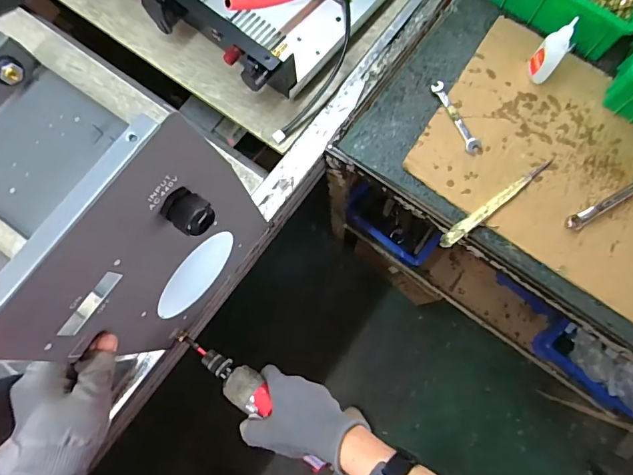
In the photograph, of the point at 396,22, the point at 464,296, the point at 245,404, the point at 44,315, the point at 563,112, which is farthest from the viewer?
the point at 464,296

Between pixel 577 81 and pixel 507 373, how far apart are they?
947 mm

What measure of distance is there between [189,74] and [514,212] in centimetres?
49.4

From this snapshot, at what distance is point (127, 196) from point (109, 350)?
148 millimetres

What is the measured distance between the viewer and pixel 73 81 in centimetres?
60.9

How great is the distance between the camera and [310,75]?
22.73 inches

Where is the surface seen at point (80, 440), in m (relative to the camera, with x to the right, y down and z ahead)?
(-0.173, 0.149, 0.307)

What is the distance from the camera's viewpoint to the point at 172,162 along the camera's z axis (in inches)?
10.91

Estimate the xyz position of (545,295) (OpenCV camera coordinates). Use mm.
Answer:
(289, 73, 502)

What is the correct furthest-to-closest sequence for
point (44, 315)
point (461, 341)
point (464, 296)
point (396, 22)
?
1. point (461, 341)
2. point (464, 296)
3. point (396, 22)
4. point (44, 315)

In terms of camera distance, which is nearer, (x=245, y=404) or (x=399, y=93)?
(x=245, y=404)

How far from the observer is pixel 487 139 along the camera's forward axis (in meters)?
0.538

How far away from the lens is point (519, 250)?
507 mm

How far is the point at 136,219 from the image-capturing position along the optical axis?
0.926 ft

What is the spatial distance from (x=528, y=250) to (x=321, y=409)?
1.054 feet

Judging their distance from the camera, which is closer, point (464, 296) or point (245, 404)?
point (245, 404)

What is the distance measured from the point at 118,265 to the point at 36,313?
58 mm

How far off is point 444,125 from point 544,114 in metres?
0.142

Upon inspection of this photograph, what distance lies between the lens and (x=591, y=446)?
1.158 meters

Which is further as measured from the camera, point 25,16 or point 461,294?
point 461,294

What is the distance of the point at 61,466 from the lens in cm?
30.0

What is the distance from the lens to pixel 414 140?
545 mm

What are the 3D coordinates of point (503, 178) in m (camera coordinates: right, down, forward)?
(0.246, -0.077, 0.523)
